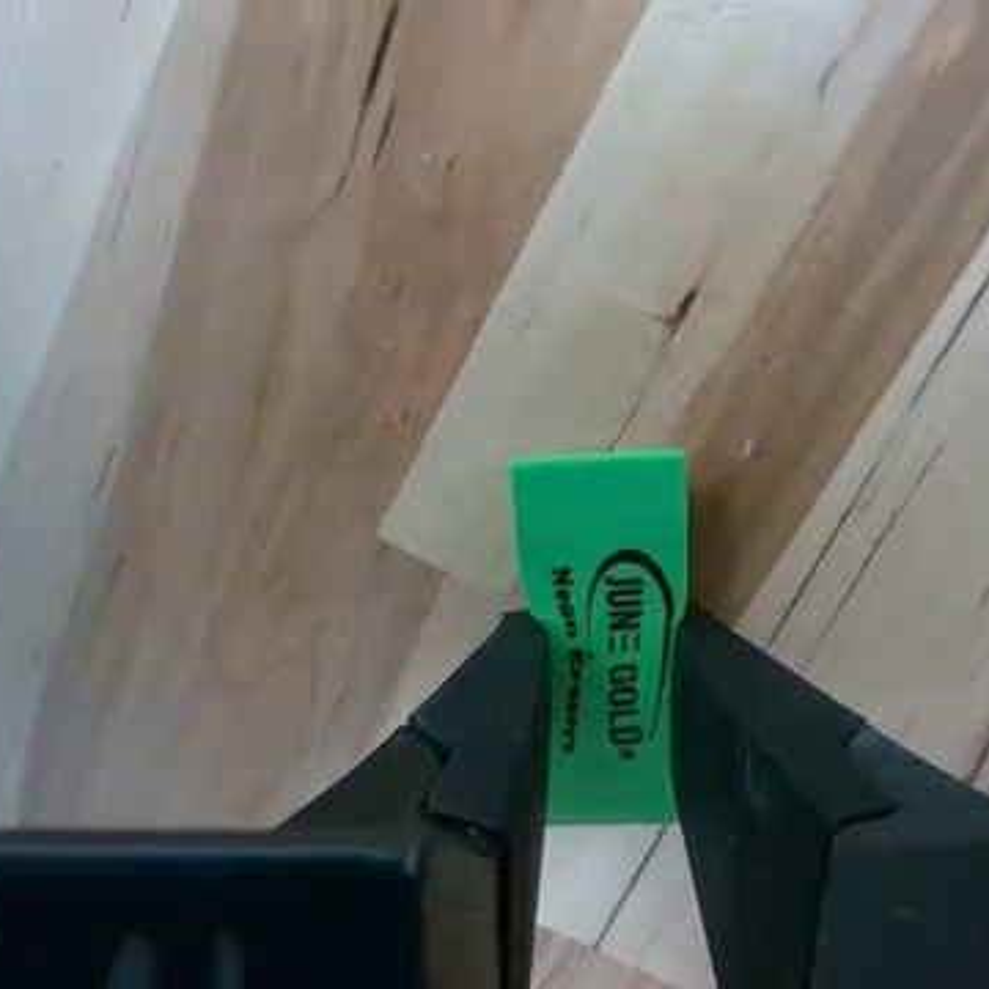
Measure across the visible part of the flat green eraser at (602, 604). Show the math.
True size ≈ 4.4 cm
Opposite edges: (598, 454), (608, 822)
Size in the image = √((608 − 598)² + (822 − 454)²) = 368 px
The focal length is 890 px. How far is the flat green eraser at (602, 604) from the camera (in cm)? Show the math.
Depth = focal length × true size / size in the image = 890 × 4.4 / 368 = 10.6 cm
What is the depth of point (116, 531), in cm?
10.8
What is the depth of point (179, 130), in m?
0.096
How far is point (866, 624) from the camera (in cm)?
10.7
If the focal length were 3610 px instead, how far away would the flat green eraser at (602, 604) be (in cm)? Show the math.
Depth = focal length × true size / size in the image = 3610 × 4.4 / 368 = 43.2 cm
